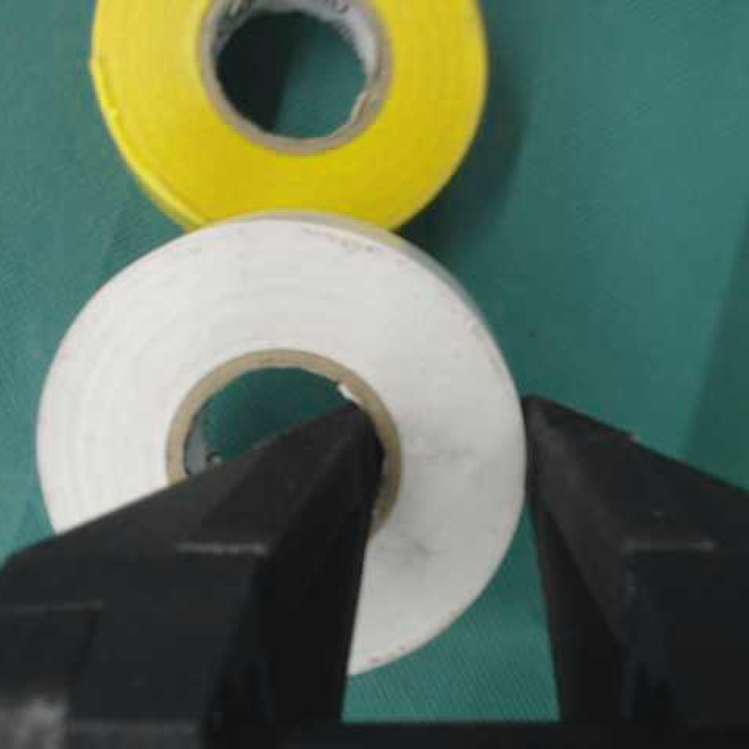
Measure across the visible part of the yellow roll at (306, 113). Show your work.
Actual span ≈ 7.1 cm
Edge pixels: (103, 113), (479, 113)
Apparent span = 479 − 103 = 376 px
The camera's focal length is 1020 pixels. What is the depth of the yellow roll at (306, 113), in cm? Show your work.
Depth = focal length × actual span ÷ apparent span = 1020 × 7.1 ÷ 376 = 19.3 cm
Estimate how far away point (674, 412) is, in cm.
22.8
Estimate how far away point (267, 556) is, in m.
0.091
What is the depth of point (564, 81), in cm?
22.5
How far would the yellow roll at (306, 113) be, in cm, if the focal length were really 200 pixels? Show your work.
Depth = focal length × actual span ÷ apparent span = 200 × 7.1 ÷ 376 = 3.8 cm
